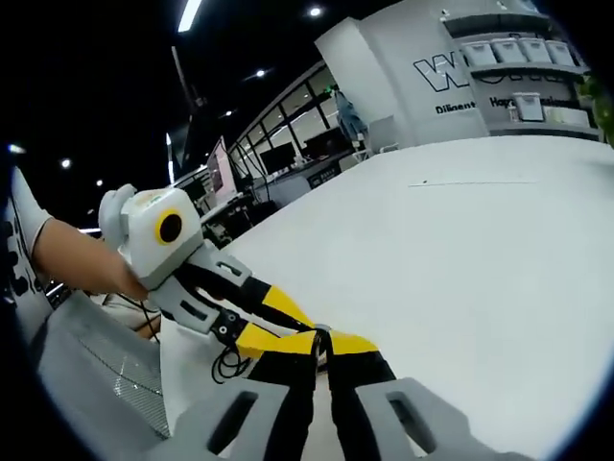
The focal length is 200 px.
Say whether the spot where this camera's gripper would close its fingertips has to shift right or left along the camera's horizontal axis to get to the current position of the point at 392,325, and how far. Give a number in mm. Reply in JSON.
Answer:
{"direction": "right", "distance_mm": 59}

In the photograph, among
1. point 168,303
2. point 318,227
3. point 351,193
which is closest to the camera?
point 168,303

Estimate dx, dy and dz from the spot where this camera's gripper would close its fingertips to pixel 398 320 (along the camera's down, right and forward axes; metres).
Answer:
(0.008, 0.064, 0.023)

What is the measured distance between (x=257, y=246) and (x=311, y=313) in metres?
0.31

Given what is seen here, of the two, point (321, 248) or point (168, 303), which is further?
point (321, 248)

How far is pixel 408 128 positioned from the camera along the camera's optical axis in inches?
72.81

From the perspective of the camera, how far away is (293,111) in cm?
341.8

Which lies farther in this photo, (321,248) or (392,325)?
(321,248)

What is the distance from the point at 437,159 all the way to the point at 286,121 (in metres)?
3.84

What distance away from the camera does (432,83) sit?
1492mm

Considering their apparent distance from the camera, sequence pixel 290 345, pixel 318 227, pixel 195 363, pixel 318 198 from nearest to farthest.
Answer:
pixel 290 345 → pixel 195 363 → pixel 318 227 → pixel 318 198

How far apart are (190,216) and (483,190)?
1.336 ft

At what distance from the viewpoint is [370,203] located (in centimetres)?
41.5

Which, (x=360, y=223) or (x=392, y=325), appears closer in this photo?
(x=392, y=325)

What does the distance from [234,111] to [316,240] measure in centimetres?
424.5

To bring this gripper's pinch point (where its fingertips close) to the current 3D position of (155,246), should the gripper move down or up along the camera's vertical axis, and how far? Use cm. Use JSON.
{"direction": "up", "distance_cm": 5.5}

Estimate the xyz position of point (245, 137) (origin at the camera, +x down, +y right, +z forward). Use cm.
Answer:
(-239.9, -172.3, 433.2)

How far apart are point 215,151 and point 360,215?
679 mm

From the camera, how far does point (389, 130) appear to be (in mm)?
1968

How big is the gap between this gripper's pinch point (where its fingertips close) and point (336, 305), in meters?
0.07

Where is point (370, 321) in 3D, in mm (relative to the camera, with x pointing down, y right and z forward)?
(73, 47, 161)

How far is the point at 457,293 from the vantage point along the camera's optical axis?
0.14 metres

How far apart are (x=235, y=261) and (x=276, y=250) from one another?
0.745 ft

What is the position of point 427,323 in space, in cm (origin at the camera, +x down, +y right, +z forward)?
(6.8, 8.7, 13.2)

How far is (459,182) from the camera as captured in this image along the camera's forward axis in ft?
1.05

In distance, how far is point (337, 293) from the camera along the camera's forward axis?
21.4 cm

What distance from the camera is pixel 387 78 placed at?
164.3cm
